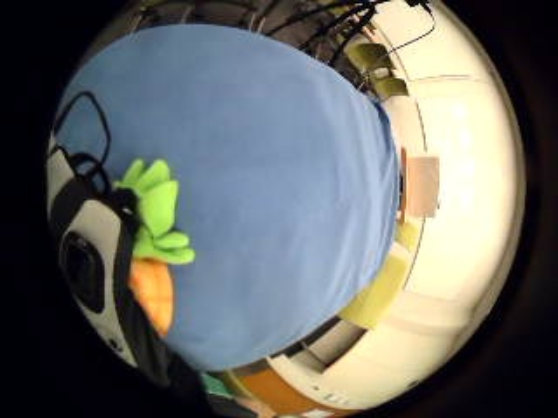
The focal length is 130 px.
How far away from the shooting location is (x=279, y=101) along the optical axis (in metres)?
0.09

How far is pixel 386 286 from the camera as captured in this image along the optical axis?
0.55m

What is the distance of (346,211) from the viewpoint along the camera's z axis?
0.518 ft

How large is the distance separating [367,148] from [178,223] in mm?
256

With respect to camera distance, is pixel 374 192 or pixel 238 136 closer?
pixel 238 136

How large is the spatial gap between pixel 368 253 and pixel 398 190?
23.4cm

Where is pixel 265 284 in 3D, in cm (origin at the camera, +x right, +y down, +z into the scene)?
(-1.5, 7.3, 10.1)

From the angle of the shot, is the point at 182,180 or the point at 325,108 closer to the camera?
the point at 182,180

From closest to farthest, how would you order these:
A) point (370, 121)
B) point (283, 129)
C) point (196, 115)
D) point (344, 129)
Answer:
point (196, 115)
point (283, 129)
point (344, 129)
point (370, 121)

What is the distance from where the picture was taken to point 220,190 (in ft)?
0.25

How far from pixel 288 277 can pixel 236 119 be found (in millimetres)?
139

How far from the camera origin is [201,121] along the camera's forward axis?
64 millimetres

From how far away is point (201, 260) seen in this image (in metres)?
0.07

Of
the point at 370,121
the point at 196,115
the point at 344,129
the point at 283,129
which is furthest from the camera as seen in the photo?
the point at 370,121

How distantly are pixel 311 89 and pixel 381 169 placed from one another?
221 mm

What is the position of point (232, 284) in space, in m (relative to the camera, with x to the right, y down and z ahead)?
(-0.037, 0.062, 0.083)

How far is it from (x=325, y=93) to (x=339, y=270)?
0.24 m

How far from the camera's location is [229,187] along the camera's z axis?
0.08 metres

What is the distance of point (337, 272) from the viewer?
0.17 m

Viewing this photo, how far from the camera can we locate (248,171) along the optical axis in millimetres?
85

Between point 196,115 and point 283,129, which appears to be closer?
point 196,115

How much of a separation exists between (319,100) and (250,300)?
0.688 feet

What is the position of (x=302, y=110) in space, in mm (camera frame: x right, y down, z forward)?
(18, -84, 106)
